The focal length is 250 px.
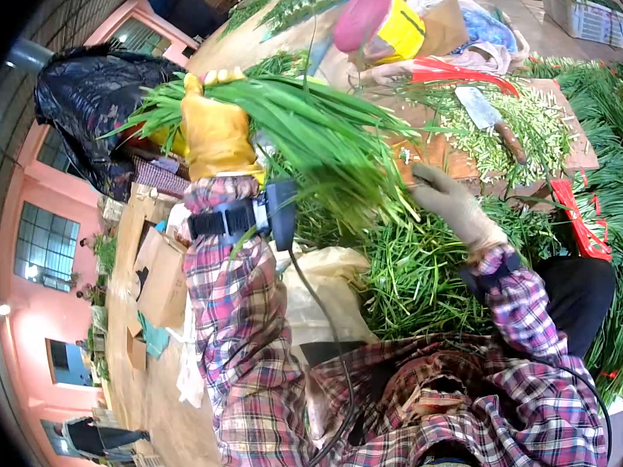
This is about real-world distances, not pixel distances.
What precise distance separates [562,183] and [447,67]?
1.594ft

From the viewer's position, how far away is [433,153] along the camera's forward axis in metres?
0.54

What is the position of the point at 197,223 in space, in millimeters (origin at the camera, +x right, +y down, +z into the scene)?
(-102, -10, 205)

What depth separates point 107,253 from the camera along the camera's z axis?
3753mm

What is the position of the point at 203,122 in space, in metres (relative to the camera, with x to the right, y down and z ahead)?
(-0.101, -0.101, 0.196)

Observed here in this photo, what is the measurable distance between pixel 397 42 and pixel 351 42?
0.15 m

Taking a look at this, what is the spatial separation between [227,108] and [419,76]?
695mm

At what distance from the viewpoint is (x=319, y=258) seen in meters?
0.60

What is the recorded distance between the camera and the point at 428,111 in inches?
22.36

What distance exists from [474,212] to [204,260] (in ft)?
0.99

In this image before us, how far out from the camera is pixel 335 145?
0.26 m

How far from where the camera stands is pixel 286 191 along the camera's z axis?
0.23m

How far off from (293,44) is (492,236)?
244.6 cm

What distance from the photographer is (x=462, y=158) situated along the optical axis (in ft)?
1.60

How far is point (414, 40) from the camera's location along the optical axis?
1.996 feet

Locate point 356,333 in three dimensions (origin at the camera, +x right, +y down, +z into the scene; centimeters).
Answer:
(8.6, 19.8, 45.9)

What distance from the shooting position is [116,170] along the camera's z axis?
64.9cm

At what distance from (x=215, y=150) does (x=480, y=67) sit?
762mm
